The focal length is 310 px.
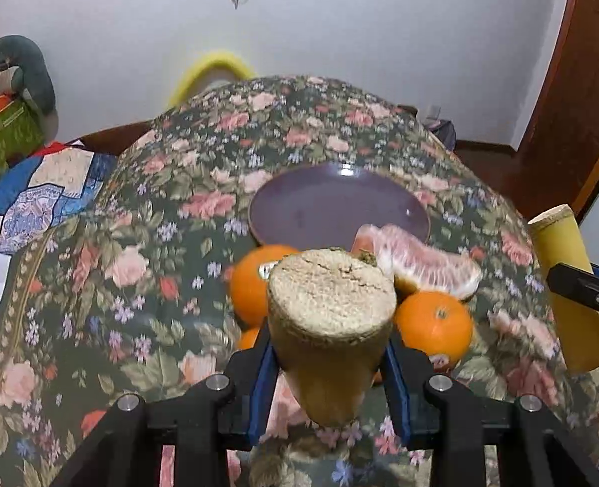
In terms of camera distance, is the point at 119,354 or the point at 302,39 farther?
the point at 302,39

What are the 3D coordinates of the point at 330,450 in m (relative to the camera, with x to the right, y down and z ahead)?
(0.016, 0.128, 0.158)

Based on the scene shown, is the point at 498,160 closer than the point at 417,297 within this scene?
No

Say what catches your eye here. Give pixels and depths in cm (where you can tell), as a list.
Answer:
- greenish cane stalk (330,294): 8.5 cm
- floral tablecloth (131,235): 27.7 cm
- wooden door (595,75)
- empty purple plate (330,215): 33.7 cm
- yellow stalk (561,239): 13.5 cm

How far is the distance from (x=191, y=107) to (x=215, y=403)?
2.243 feet

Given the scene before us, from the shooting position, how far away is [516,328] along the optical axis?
8.89 inches

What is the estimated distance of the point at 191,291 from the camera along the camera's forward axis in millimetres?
248

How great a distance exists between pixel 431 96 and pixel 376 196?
5.264ft

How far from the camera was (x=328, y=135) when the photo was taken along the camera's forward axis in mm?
513

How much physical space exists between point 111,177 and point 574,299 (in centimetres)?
67.0

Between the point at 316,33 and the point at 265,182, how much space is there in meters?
1.236

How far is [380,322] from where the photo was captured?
0.255 ft

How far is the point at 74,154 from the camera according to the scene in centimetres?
71.2

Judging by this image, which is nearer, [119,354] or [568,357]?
[568,357]

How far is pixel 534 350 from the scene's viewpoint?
8.16 inches

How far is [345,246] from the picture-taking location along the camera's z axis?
0.300 metres

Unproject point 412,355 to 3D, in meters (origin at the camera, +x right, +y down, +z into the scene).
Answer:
(0.034, 0.035, 0.086)

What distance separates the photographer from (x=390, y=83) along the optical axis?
1.470 m
